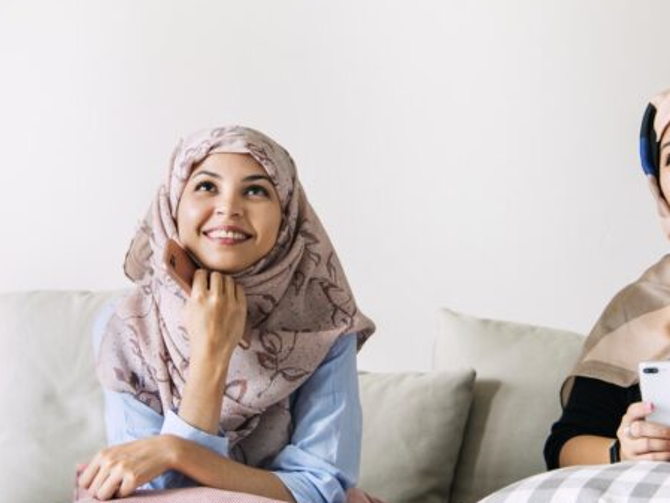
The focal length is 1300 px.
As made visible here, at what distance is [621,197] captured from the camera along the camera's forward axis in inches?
111

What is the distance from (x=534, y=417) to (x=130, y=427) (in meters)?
0.79

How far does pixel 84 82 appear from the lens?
2.72 m

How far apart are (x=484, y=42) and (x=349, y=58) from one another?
0.29 metres

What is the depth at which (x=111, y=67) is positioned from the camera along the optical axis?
273cm

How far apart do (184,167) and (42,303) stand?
501 millimetres

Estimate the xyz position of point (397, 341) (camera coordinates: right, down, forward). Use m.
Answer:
(0.13, 0.19, 2.79)

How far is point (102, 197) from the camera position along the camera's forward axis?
2717mm

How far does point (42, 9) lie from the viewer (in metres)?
2.72

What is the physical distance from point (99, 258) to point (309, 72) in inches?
23.5

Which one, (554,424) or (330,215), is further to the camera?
(330,215)

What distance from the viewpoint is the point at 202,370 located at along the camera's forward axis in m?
1.94

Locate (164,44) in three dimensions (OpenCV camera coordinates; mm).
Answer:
(-360, -439, 2744)

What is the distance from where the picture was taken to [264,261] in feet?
6.82

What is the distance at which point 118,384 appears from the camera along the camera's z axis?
2.04 metres

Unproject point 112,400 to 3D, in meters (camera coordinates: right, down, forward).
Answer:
(-0.36, 0.24, 2.07)

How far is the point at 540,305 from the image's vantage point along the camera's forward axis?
2.83 m

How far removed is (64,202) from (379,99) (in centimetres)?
70

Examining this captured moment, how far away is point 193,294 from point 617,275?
1170 mm

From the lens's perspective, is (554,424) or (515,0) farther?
(515,0)

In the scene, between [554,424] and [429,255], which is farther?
[429,255]
